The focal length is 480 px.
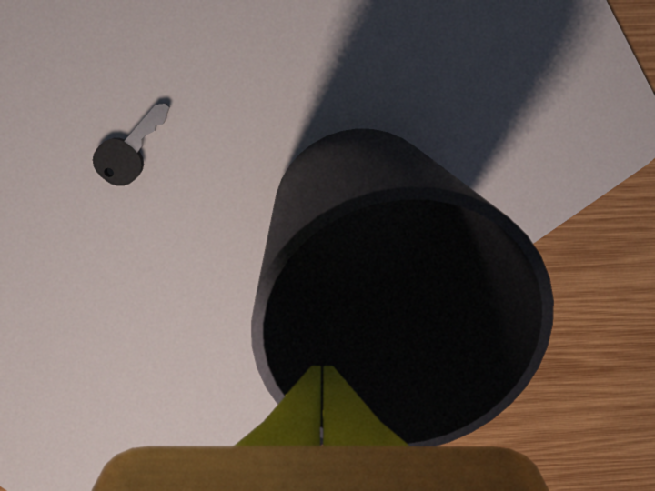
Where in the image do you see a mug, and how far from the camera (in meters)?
(398, 288), 0.221 meters

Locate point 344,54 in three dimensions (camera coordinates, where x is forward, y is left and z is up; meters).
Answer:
(0.194, -0.007, 0.077)

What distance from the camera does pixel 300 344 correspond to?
163mm

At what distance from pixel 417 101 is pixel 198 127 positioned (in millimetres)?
93

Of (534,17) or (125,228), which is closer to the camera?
(534,17)

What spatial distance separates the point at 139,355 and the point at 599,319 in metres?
0.23

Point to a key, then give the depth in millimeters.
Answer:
[127,150], 200 millimeters

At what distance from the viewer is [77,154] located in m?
0.20

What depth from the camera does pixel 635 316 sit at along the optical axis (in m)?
0.25

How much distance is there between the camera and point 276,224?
14.6cm

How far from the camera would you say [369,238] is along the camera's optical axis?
0.22 metres

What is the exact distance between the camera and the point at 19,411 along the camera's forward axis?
248mm

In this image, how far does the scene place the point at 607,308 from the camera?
245 mm

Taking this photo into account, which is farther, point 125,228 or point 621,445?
point 621,445

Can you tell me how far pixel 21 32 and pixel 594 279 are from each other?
27.6 cm

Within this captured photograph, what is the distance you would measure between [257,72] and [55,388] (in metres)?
0.19

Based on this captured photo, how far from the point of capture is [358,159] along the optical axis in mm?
145

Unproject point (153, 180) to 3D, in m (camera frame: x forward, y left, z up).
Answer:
(0.209, 0.076, 0.028)
